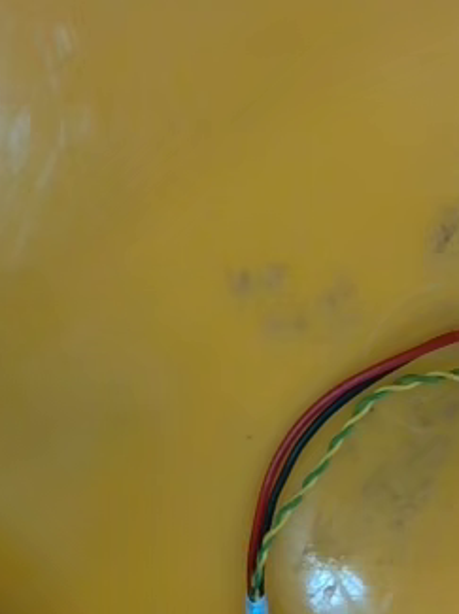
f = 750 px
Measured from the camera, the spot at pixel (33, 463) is 15.7 cm away.
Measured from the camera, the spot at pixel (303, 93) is 12.6 cm away.
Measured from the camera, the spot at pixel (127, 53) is 12.6 cm away.
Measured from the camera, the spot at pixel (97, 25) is 12.5 cm away.
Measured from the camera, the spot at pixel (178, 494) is 15.7 cm away.
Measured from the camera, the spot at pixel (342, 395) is 14.5 cm away.
